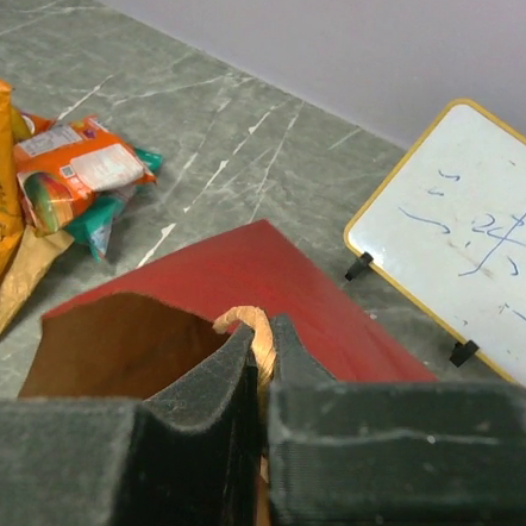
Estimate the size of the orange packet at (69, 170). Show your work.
Actual size ≈ 12.5 cm
Endpoints: (23, 194), (124, 142)
Size in the image = √((124 − 23)² + (194 − 142)²) = 114 px
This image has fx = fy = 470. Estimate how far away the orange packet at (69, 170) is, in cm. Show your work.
Distance = focal length × actual size / size in the image = 470 × 12.5 / 114 = 51.5 cm
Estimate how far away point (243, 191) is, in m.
0.60
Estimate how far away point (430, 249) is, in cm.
51.6
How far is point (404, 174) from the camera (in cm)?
52.5
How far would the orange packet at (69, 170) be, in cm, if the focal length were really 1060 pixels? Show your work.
Distance = focal length × actual size / size in the image = 1060 × 12.5 / 114 = 116.2 cm
